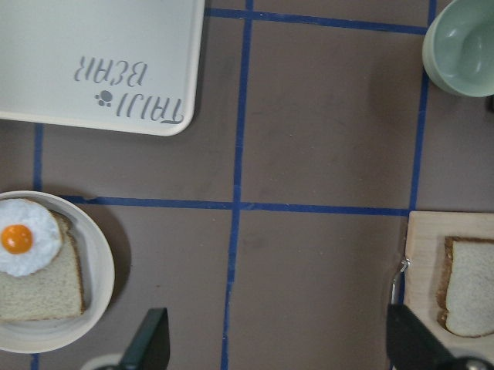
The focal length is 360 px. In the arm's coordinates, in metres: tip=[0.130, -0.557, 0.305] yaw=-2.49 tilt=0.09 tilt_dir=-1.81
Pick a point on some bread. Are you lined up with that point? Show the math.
Bread: pixel (465, 292)
Spot straight below the gripper: (242, 221)
Gap right in the image ≈ 0.299 m
Gap up in the image ≈ -0.105 m
Image right, in the arm's axes = (cos(yaw), sin(yaw)) = (cos(-2.49), sin(-2.49)) = (-0.795, -0.606)
Image up, in the arm's axes = (-sin(yaw), cos(yaw)) = (0.606, -0.795)
Move = gap right · image right + gap up · image up = 0.299 · (-0.795, -0.606) + (-0.105) · (0.606, -0.795) = (-0.301, -0.098) m
Goal = tip + move = (0.130, -0.557) + (-0.301, -0.098) = (-0.171, -0.655) m
Length of the move = √((-0.301)² + (-0.098)²) = 0.317 m
Lined up (within 0.02 m)? 0.317 ≥ 0.02, so no
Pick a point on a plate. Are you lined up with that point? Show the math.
Plate: pixel (23, 337)
Spot straight below the gripper: (242, 221)
Gap right in the image ≈ -0.276 m
Gap up in the image ≈ -0.138 m
Image right, in the arm's axes = (cos(yaw), sin(yaw)) = (cos(-2.49), sin(-2.49)) = (-0.795, -0.606)
Image up, in the arm's axes = (-sin(yaw), cos(yaw)) = (0.606, -0.795)
Move = gap right · image right + gap up · image up = -0.276 · (-0.795, -0.606) + (-0.138) · (0.606, -0.795) = (0.136, 0.277) m
Goal = tip + move = (0.130, -0.557) + (0.136, 0.277) = (0.266, -0.280) m
Length of the move = √(0.136² + 0.277²) = 0.309 m
Lined up (within 0.02 m)? 0.309 ≥ 0.02, so no
